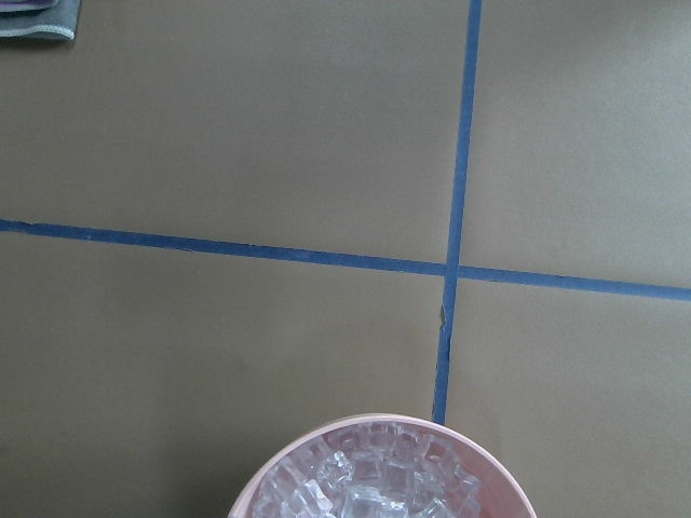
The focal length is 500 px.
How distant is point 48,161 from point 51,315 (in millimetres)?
122

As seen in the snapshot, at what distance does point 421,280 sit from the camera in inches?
15.93

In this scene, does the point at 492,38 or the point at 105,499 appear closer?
the point at 105,499

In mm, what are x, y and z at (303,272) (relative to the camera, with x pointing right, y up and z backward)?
(-34, -12, -400)

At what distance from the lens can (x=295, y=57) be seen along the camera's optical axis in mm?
410

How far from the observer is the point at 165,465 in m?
0.39

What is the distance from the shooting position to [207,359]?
1.288 ft

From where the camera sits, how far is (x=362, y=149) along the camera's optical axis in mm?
409

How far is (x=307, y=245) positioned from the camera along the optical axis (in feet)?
1.32

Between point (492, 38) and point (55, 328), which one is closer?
point (55, 328)

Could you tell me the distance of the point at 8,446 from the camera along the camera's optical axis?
1.251ft

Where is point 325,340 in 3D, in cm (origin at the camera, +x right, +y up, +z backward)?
(-1.7, -6.6, -39.8)

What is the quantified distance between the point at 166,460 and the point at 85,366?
0.316 feet

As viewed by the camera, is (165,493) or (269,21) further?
(269,21)

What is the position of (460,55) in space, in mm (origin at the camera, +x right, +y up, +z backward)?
(95, 169, -417)

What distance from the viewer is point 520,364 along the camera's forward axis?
1.327 ft

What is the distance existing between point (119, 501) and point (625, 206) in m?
0.47

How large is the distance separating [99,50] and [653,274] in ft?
1.61

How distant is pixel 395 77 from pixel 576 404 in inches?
12.03

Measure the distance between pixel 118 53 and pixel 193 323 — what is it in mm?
227

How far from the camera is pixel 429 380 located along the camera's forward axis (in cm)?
40.0
